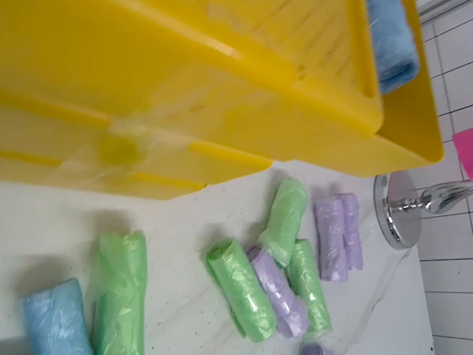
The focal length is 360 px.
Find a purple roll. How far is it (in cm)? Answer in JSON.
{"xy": [290, 307], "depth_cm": 40.6}
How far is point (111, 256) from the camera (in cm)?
28.1
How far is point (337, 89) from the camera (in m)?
0.163
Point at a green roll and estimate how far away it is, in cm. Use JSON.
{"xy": [121, 263], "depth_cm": 28.2}
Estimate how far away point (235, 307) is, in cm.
37.2
